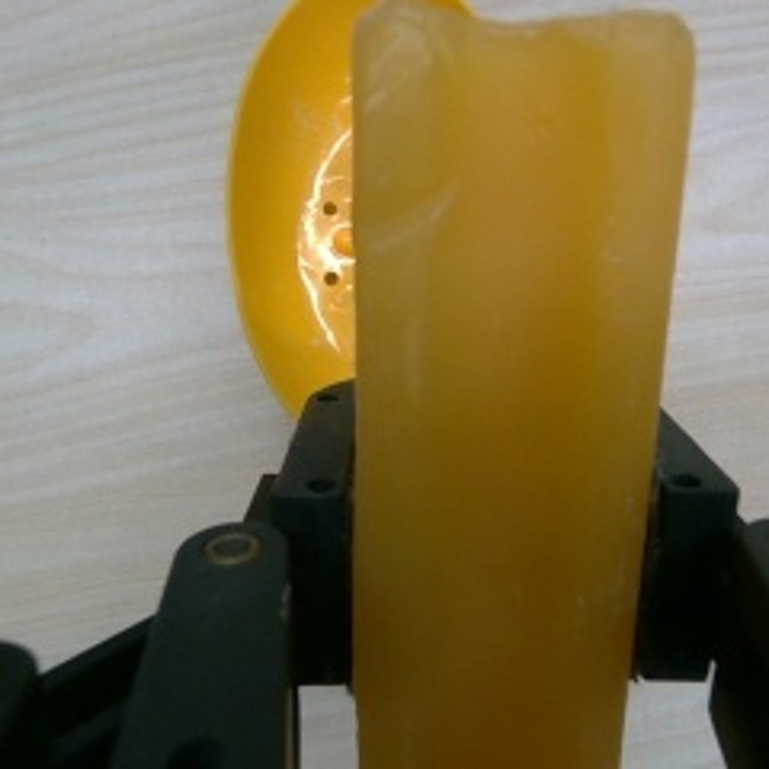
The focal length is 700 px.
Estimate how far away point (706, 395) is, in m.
0.23
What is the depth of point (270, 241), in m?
0.17
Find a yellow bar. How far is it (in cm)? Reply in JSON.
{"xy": [523, 120], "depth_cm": 6.1}
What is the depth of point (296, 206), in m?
0.18
